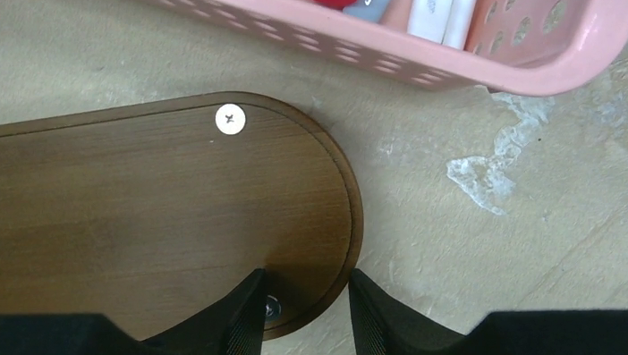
The camera depth at the dark brown oval wooden tray @ (106, 201) is 6.0 inches.
The camera depth at the spot at (221, 2) is 3.5 inches.
The camera depth at the spot at (332, 321) is 7.2 inches.
The camera depth at the spot at (106, 135) is 5.9 inches.
The camera depth at the spot at (400, 337) is 2.9 inches.
